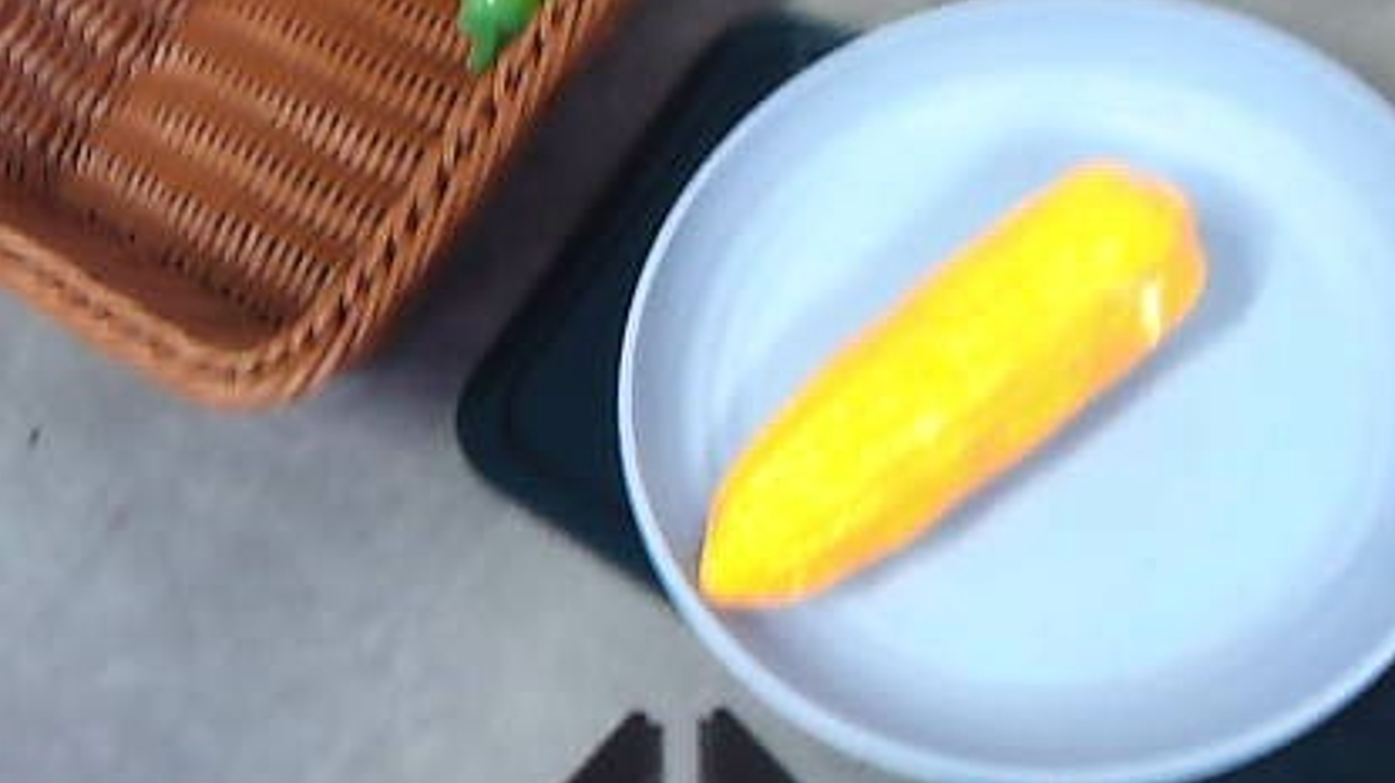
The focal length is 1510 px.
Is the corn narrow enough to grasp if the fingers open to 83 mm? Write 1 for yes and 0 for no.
1
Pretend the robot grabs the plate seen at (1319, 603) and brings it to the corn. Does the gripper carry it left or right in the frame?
left
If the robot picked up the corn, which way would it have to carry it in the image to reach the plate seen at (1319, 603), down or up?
down
